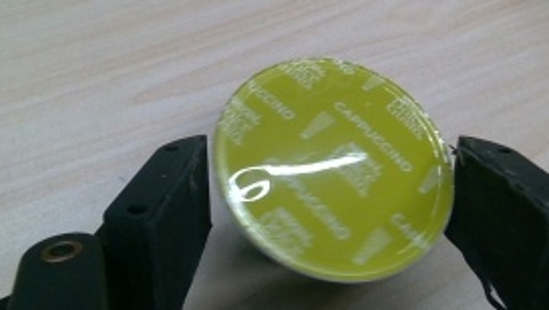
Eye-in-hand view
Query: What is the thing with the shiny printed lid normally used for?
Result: It is normally used in a machine to make a hot drink.
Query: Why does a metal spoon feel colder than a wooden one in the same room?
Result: Metal conducts heat away from your hand faster than wood does.
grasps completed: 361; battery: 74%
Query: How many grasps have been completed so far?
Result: 361 grasps
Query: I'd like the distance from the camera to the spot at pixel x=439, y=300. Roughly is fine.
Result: 117 mm
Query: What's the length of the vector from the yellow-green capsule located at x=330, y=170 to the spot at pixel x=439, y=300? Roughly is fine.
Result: 62 mm
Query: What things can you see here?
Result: A coffee capsule, black gripper fingers, a wooden-looking surface
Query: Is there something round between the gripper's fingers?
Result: Yes, a round capsule sits between them.
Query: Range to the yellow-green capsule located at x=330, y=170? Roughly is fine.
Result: 81 mm
